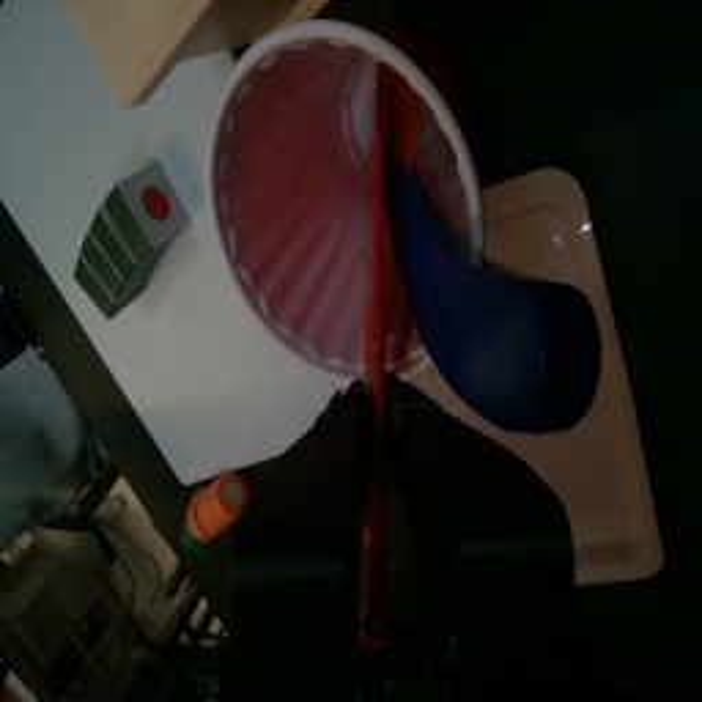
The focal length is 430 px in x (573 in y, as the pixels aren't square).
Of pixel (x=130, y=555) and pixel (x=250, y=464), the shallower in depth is pixel (x=250, y=464).
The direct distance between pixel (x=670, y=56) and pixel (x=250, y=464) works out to 37.0 centimeters.
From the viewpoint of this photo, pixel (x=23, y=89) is 31.9 centimeters away.
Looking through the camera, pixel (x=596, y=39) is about 18.6 centimeters away.
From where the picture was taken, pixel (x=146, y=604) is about 263.9 centimeters away.
